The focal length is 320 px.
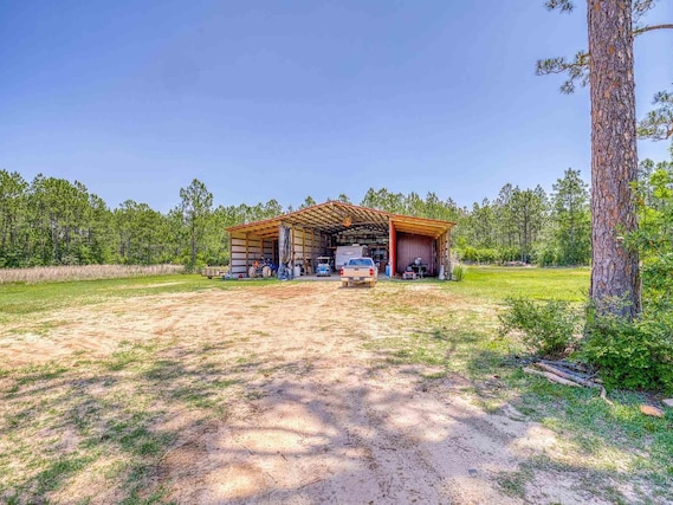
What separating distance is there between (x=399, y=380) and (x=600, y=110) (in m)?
4.02

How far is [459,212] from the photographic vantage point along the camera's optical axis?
58.6 m

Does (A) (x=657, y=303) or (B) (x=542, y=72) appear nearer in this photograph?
(A) (x=657, y=303)

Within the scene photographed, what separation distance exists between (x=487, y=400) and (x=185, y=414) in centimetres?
271

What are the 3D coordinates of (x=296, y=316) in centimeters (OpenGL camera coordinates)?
(-90, -145, -729)

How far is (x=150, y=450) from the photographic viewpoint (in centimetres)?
224

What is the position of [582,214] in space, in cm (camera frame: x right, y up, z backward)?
(3041, 468, -3824)

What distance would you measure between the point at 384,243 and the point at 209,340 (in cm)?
2174

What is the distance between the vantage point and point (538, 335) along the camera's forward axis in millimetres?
3840

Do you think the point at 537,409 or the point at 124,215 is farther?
the point at 124,215

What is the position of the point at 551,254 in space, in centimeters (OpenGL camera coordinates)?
(2708, -29, -3905)

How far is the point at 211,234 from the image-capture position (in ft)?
125

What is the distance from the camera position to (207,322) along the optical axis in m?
6.77

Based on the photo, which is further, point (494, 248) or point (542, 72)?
point (494, 248)

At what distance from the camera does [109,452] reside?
2239mm

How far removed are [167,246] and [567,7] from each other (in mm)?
45168

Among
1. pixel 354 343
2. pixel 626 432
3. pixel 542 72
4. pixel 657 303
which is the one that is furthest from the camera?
pixel 542 72

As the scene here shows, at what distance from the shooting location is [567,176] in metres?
40.6

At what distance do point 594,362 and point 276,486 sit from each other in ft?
11.1

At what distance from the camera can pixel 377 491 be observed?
1734 millimetres

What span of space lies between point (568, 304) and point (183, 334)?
19.8 ft

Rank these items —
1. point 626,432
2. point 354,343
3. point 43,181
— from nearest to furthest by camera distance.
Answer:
point 626,432, point 354,343, point 43,181

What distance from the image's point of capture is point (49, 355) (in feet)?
15.3
